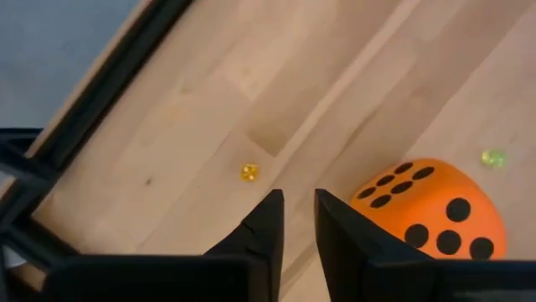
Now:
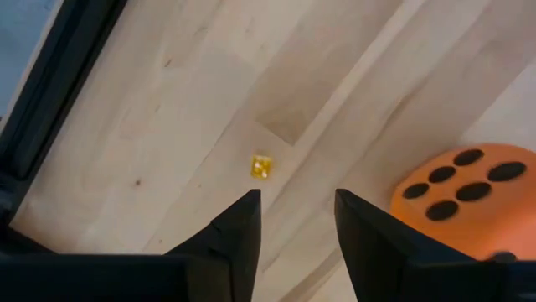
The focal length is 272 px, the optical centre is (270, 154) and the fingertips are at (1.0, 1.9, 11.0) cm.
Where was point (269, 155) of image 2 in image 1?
[256, 163]
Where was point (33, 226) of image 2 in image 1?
[52, 217]
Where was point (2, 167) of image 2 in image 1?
[45, 159]
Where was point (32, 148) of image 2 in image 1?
[69, 146]
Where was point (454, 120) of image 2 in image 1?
[397, 143]
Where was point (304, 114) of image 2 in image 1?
[284, 134]
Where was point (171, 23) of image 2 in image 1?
[190, 63]
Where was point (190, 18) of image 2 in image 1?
[204, 60]
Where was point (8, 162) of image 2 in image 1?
[50, 155]
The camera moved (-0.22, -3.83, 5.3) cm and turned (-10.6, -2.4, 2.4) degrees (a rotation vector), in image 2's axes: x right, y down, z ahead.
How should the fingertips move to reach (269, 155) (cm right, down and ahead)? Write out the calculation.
Same point in image 1: (256, 163)
Lens distortion: small
With the camera's turn undone = (256, 163) rotated by (10.6, 2.4, -2.4) degrees = (267, 113)
Parallax in y = 113 − 155 = -42 px
Pixels from centre = 113 − 154 = -41 px
Depth = (focal length × move down − pixels from centre × move ahead) / parallax = (272 × (-3.83) − (-41) × 5.3) / (-42) = (-1041.76 − (-217.3)) / (-42) = -824.46 / (-42) = 19.6 cm
Right of the camera = (x − centre x) × depth / focal length = (269 − 270) × 19.6 / 272 = -0.1 cm
Down from the camera = (y − centre y) × depth / focal length = (155 − 154) × 19.6 / 272 = 0.1 cm
Offset = (right, down, depth) − fingertips = (-0.1, 0.1, 19.6) − (1.0, 1.9, 11.0) = (-1.1, -1.8, 8.6) cm
If I closed now, would that point be between the fingertips? no
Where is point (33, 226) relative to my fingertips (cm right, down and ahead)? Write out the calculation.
Same point in image 1: (52, 217)
Lens distortion: small
With the camera's turn undone = (52, 217) rotated by (10.6, 2.4, -2.4) degrees = (77, 173)
Parallax in y = 173 − 226 = -53 px
Pixels from centre = 173 − 154 = 19 px
Depth = (focal length × move down − pixels from centre × move ahead) / parallax = (272 × (-3.83) − 19 × 5.3) / (-53) = (-1041.76 − 100.7) / (-53) = -1142.46 / (-53) = 21.6 cm
Right of the camera ≈ -19.1 cm
Down from the camera ≈ 5.8 cm
Offset = (right, down, depth) − fingertips = (-19.1, 5.8, 21.6) − (1.0, 1.9, 11.0) = (-20.1, 3.9, 10.6) cm
If I closed now, would that point be between the fingertips? no
